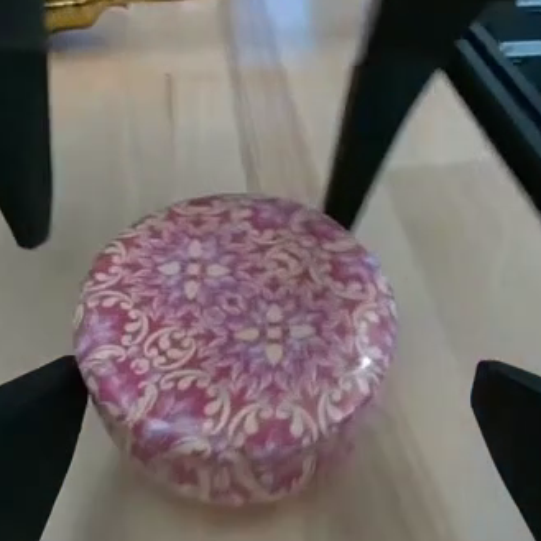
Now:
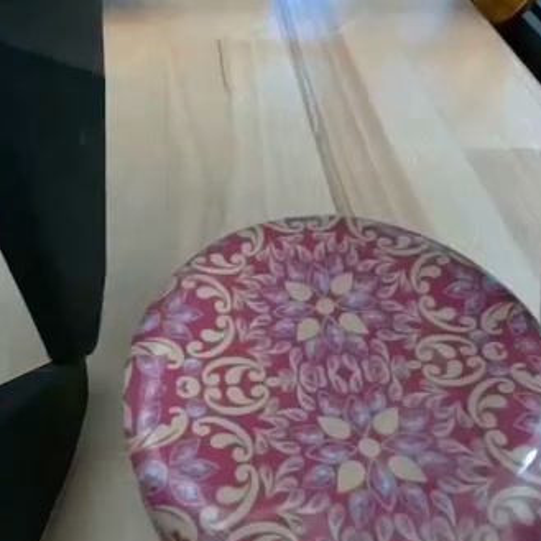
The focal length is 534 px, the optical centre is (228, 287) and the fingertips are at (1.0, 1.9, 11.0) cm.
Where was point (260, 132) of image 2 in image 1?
[197, 153]
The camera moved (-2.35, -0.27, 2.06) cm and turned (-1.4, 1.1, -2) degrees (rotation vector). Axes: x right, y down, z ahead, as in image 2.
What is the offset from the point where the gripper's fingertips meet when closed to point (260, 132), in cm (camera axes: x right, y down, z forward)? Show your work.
Same point in image 1: (197, 153)
Lens distortion: small
Without the rotation = (197, 153) rotated by (1.4, -1.1, 2) degrees = (191, 138)
Disparity in x = 191 − 260 = -69 px
Pixels from centre = 191 − 228 = -37 px
Depth = (focal length × move right − pixels from centre × move ahead) / disparity = (534 × (-2.35) − (-37) × 2.06) / (-69) = (-1254.9 − (-76.22)) / (-69) = -1178.68 / (-69) = 17.1 cm
Right of the camera = (x − centre x) × depth / focal length = (260 − 228) × 17.1 / 534 = 1.0 cm
Down from the camera = (y − centre y) × depth / focal length = (132 − 287) × 17.1 / 534 = -5.0 cm
Offset = (right, down, depth) − fingertips = (1.0, -5.0, 17.1) − (1.0, 1.9, 11.0) = (0.0, -6.9, 6.1) cm
Is that point where the fingertips would close? no
